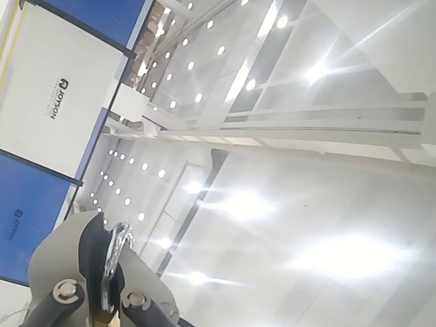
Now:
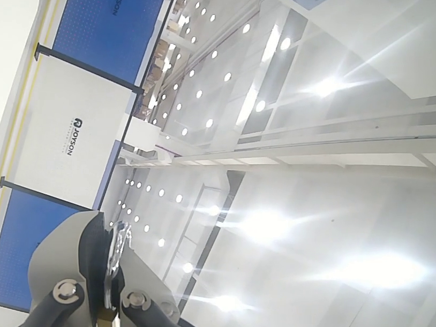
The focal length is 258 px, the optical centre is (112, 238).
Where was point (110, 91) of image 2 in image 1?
[100, 52]
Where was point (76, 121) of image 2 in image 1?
[62, 82]
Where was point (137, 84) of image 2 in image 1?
[129, 47]
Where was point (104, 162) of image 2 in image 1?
[89, 130]
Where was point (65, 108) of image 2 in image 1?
[50, 67]
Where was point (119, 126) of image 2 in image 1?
[107, 92]
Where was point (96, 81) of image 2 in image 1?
[85, 39]
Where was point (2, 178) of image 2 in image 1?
out of view
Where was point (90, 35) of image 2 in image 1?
out of view
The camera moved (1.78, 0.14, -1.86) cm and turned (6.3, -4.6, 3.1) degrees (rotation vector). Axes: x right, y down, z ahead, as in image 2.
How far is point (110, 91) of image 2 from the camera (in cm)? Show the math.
In image 1: (100, 52)
Lens distortion: too large to triangulate
Depth ≈ 272.7 cm
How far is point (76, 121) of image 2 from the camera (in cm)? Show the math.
In image 1: (62, 82)
Lens distortion: small
With the camera's turn undone = (62, 82) rotated by (-6.3, 4.6, -3.1) degrees = (78, 122)
Parallax in x = 78 - 76 = 2 px, too small to triangulate
Depth ≈ 280.8 cm
